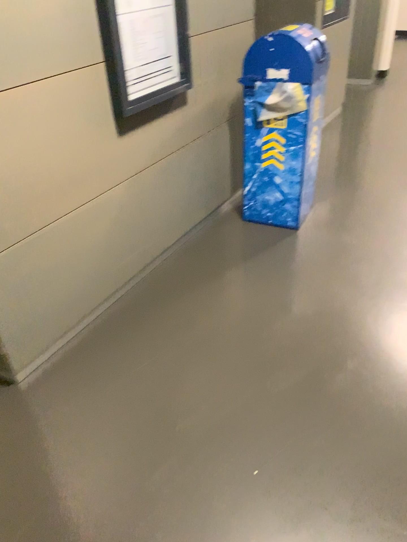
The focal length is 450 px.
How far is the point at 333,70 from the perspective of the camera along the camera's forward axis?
426 centimetres

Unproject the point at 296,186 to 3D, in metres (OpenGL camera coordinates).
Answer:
(0.55, 0.46, -2.64)

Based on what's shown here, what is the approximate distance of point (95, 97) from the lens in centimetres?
180

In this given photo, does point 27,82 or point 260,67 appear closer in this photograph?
point 27,82

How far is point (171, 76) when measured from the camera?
7.12 ft

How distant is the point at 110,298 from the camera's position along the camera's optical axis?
2.24 metres

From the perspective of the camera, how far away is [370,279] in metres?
2.31

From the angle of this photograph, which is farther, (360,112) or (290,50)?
(360,112)

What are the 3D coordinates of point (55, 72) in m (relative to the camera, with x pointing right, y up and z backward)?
(-0.52, 0.69, -1.60)

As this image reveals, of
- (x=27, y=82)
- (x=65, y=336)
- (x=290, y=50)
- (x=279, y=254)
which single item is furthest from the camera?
(x=279, y=254)

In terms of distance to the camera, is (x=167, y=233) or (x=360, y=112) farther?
(x=360, y=112)

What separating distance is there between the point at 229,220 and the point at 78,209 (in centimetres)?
126

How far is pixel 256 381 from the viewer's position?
5.92 feet

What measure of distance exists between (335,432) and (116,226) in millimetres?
1284

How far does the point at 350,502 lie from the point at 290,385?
0.48 m

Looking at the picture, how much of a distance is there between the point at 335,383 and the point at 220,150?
5.40 feet

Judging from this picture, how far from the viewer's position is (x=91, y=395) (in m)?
1.78

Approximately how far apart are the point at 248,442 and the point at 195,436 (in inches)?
7.4

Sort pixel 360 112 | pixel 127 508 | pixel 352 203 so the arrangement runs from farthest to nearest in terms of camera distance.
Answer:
1. pixel 360 112
2. pixel 352 203
3. pixel 127 508

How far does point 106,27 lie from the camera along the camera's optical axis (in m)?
1.72

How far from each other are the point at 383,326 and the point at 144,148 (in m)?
1.38

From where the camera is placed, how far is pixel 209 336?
2.03 m

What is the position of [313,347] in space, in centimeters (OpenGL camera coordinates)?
(48, -35, -194)
